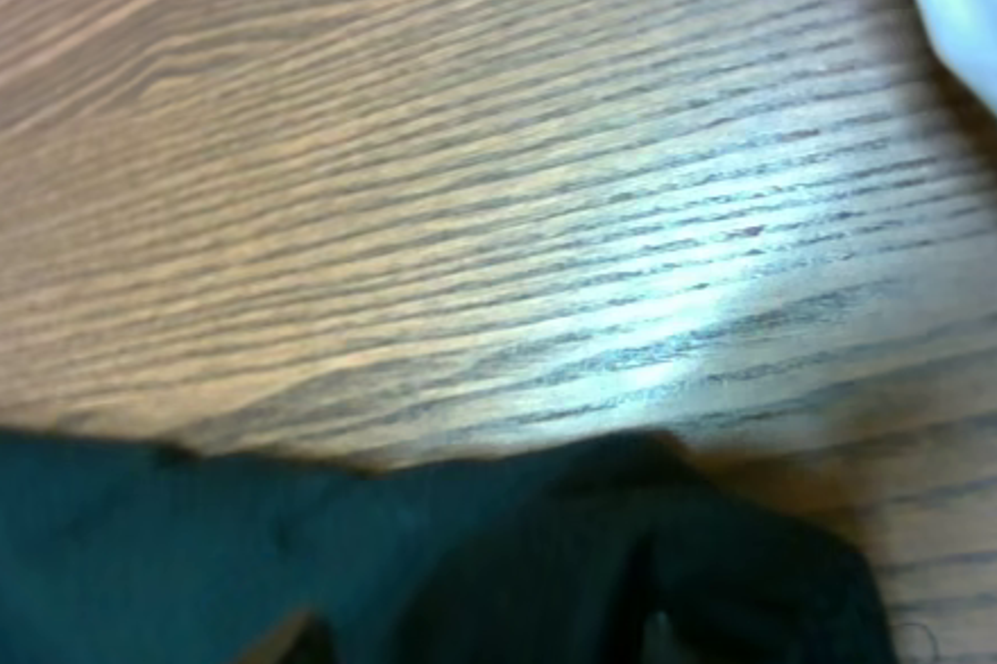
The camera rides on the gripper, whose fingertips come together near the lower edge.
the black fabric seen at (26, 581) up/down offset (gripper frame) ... down by 7.0 cm
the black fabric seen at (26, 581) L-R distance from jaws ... left by 13.3 cm
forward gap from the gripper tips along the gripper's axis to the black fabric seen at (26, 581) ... 9.5 cm
